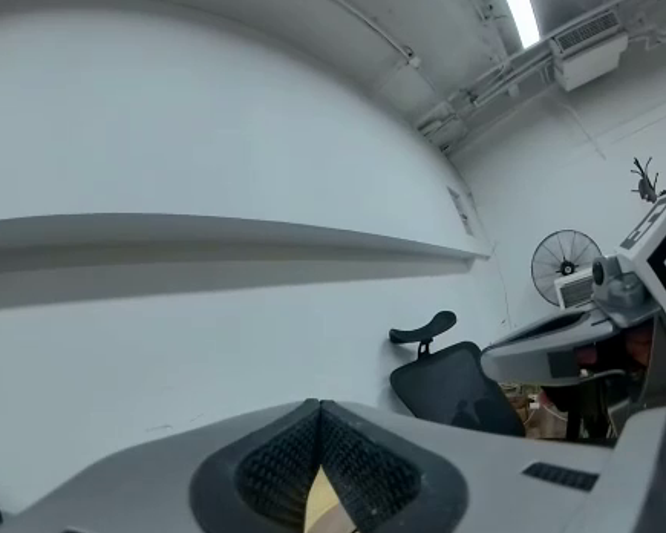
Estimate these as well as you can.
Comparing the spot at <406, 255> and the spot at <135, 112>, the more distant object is the spot at <406, 255>.
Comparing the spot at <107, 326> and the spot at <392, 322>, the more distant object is the spot at <392, 322>.
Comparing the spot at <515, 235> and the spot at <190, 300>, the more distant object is the spot at <515, 235>.
